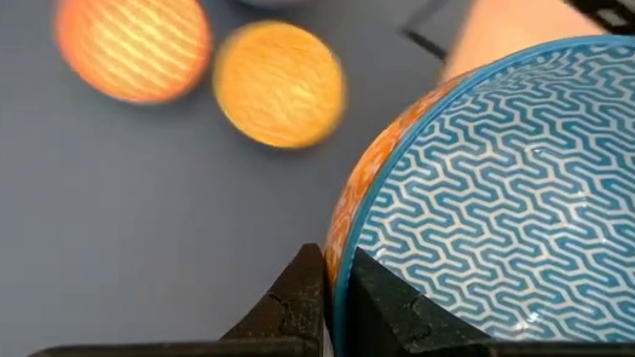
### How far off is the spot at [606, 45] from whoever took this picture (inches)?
4.2 inches.

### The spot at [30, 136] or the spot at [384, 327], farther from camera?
The spot at [30, 136].

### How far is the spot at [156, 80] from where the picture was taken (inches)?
13.1 inches.

